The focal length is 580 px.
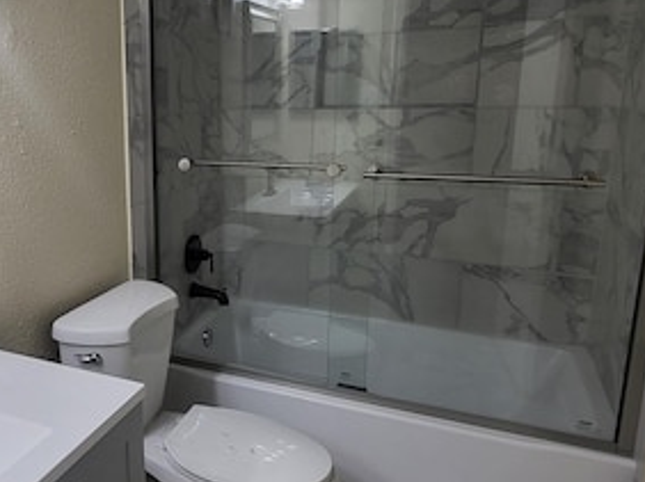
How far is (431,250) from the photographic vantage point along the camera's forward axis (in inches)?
102

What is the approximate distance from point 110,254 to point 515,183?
4.91 feet

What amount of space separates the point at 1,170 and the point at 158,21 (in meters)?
0.92

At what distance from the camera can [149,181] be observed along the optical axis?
2.00 m

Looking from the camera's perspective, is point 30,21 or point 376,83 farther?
point 376,83

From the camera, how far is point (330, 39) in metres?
2.34

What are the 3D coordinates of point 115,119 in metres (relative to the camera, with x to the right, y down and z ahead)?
(-0.66, -0.39, 1.75)

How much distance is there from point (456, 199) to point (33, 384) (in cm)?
182

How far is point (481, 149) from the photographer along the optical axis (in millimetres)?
2440

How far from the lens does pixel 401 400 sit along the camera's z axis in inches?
80.7

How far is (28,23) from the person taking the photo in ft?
4.33

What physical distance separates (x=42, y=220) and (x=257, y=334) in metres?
1.14

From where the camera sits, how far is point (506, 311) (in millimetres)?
2570

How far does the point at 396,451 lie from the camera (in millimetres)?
1987

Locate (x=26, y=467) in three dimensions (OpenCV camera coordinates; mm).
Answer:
(-468, 361, 855)

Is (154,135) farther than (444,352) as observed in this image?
No

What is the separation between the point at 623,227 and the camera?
1.97 m

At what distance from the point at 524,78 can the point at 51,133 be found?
173 centimetres

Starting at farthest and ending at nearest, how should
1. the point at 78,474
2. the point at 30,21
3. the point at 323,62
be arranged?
the point at 323,62, the point at 30,21, the point at 78,474

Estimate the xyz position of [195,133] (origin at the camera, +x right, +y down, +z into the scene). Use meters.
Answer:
(-0.50, -0.42, 2.21)

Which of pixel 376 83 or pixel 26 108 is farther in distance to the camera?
pixel 376 83

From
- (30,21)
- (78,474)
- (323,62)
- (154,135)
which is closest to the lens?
(78,474)

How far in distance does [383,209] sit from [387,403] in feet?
2.56
